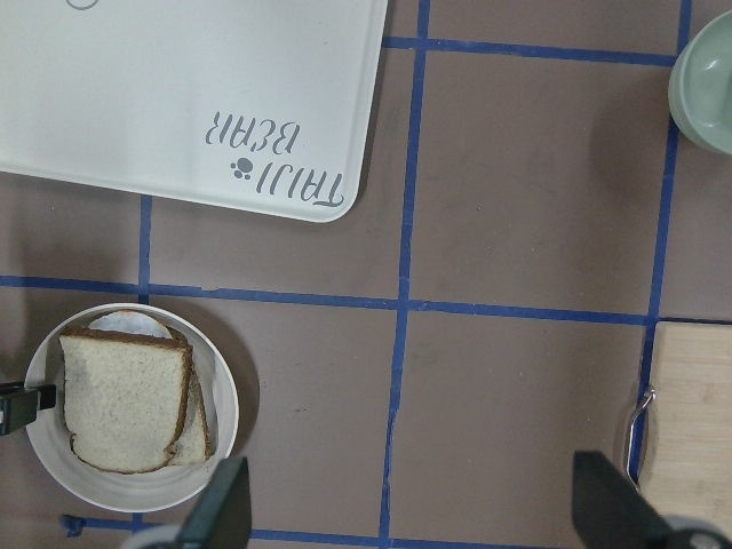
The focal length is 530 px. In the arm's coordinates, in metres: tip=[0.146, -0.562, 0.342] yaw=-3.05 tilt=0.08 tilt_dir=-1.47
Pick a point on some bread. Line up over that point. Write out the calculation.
Bread: at (126, 405)
Spot straight below the gripper: (382, 322)
Gap right in the picture ≈ -0.231 m
Gap up in the picture ≈ -0.064 m
Picture right, in the arm's axes = (cos(yaw), sin(yaw)) = (cos(-3.05), sin(-3.05)) = (-0.996, -0.091)
Picture up, in the arm's axes = (-sin(yaw), cos(yaw)) = (0.091, -0.996)
Move = gap right * picture right + gap up * picture up = -0.231 * (-0.996, -0.091) + (-0.064) * (0.091, -0.996) = (0.224, 0.085) m
Target = tip + move = (0.146, -0.562) + (0.224, 0.085) = (0.370, -0.477) m
Length of the move = sqrt(0.224^2 + 0.085^2) = 0.240 m
Lined up before the move (within 0.02 m)? 0.240 >= 0.02, so no
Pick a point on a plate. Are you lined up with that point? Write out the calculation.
Plate: at (156, 491)
Spot straight below the gripper: (382, 322)
Gap right in the picture ≈ -0.223 m
Gap up in the picture ≈ -0.158 m
Picture right, in the arm's axes = (cos(yaw), sin(yaw)) = (cos(-3.05), sin(-3.05)) = (-0.996, -0.091)
Picture up, in the arm's axes = (-sin(yaw), cos(yaw)) = (0.091, -0.996)
Move = gap right * picture right + gap up * picture up = -0.223 * (-0.996, -0.091) + (-0.158) * (0.091, -0.996) = (0.208, 0.178) m
Target = tip + move = (0.146, -0.562) + (0.208, 0.178) = (0.354, -0.384) m
Length of the move = sqrt(0.208^2 + 0.178^2) = 0.274 m
Lined up (within 0.02 m)? 0.274 >= 0.02, so no
